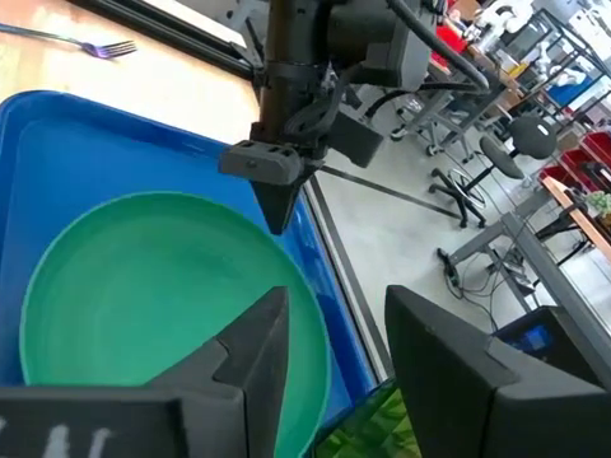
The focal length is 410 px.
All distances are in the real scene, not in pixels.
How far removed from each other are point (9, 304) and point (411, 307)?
12.27 inches

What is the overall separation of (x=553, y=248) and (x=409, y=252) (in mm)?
912

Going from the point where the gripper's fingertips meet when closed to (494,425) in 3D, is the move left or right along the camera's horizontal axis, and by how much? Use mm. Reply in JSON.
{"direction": "right", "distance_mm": 19}

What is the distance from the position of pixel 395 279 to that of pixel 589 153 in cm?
204.3

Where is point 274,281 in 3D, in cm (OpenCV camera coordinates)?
(-3.3, 5.6, 43.5)

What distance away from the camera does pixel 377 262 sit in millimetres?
2478

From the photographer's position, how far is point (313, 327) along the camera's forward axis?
406 millimetres

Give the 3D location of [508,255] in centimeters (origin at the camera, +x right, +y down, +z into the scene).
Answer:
(149.1, 19.3, 304.7)

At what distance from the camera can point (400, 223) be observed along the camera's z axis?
300.1 cm

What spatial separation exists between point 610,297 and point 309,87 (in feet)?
8.573

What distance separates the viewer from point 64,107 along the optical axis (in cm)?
42.3

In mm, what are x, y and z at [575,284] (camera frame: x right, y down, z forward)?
(1519, 312, 2328)

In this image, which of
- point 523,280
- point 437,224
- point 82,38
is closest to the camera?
point 82,38

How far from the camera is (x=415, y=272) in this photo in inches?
105.53

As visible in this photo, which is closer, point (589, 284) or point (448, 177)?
point (589, 284)

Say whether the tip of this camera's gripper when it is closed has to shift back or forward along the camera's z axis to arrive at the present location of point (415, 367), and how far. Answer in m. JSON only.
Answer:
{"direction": "back", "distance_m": 0.025}

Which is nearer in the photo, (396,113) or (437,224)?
(437,224)

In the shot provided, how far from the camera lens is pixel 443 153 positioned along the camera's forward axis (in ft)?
14.976

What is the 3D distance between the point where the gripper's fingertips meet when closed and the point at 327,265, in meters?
0.398

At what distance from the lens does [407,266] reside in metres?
2.670

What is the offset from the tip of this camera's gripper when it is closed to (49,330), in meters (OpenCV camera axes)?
(-0.184, 0.050, 0.167)

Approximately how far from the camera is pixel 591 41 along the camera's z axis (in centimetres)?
390.9

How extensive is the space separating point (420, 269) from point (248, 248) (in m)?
2.471

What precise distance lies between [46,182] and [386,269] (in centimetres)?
225.6

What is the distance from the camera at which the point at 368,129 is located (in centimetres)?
35.6

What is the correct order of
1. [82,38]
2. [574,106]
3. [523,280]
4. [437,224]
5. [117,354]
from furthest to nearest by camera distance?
[574,106]
[437,224]
[523,280]
[82,38]
[117,354]
